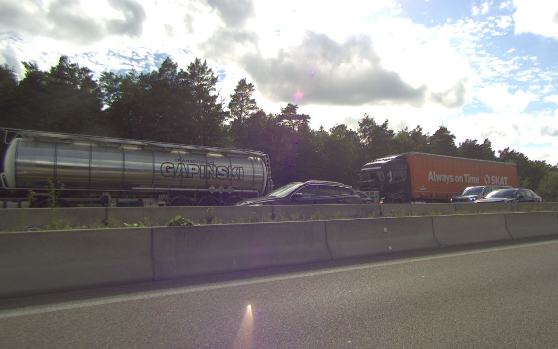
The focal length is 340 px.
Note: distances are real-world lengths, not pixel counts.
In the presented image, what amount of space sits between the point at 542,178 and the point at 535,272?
291 ft

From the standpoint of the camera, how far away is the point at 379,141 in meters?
69.0

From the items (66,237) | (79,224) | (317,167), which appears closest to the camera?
(66,237)

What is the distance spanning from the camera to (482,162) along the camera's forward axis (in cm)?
2792

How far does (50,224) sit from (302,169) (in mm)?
52275

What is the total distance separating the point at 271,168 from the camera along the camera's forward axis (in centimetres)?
1858

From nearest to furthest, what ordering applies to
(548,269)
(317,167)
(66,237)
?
(66,237), (548,269), (317,167)

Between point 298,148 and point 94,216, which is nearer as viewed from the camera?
point 94,216

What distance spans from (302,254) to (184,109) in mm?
48490

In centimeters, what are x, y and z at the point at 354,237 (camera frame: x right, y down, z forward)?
(169, 136, 760)

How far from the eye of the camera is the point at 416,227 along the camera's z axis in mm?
8653

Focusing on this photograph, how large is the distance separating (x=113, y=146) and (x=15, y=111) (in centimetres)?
4251

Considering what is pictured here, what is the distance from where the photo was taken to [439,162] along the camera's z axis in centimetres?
2513

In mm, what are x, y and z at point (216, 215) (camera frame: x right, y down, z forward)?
(-1362, 860, 7392)

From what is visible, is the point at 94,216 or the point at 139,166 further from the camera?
the point at 139,166

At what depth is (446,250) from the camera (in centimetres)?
815

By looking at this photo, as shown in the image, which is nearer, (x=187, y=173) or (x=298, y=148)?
(x=187, y=173)

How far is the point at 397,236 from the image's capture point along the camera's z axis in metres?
8.24

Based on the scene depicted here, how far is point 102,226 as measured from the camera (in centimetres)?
565

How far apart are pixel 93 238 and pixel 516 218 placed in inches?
477

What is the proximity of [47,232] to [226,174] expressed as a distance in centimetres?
1229

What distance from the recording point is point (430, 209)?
9423 mm

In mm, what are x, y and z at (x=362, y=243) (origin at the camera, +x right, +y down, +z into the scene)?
(1870, 1485, 7602)
